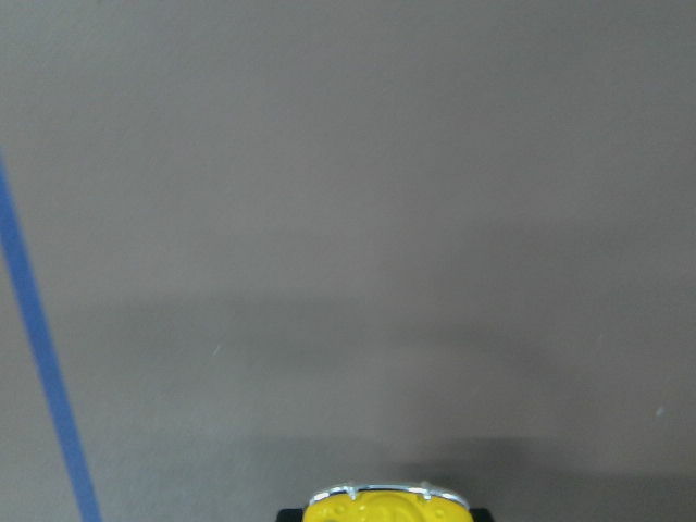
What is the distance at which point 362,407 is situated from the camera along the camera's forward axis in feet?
0.66

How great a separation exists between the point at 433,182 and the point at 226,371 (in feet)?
0.36

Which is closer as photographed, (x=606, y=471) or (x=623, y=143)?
(x=623, y=143)

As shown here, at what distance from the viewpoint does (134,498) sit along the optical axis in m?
0.23

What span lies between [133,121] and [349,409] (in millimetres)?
135

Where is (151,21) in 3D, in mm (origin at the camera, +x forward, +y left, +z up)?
(165, 64, 79)

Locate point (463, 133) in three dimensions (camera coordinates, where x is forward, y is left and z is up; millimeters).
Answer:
(166, -38, 43)

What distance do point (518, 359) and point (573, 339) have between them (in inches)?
0.83

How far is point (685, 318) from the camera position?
178 millimetres

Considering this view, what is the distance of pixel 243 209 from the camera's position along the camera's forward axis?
18.1 centimetres

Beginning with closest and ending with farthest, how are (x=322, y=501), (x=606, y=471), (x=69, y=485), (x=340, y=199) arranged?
(x=322, y=501), (x=340, y=199), (x=606, y=471), (x=69, y=485)

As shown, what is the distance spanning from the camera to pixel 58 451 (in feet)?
0.74

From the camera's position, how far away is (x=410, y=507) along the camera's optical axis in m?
0.15

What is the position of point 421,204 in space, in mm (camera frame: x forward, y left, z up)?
(175, -25, 20)

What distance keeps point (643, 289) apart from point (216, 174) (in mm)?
155

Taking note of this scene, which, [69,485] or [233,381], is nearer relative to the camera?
[233,381]

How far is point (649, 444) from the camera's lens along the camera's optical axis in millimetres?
195

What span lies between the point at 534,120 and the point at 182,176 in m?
0.12

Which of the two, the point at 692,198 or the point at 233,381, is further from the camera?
the point at 233,381

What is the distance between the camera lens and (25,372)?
0.21 m

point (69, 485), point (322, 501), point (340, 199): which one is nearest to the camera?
point (322, 501)

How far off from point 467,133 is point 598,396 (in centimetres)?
11.2

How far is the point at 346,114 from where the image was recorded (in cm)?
16.8
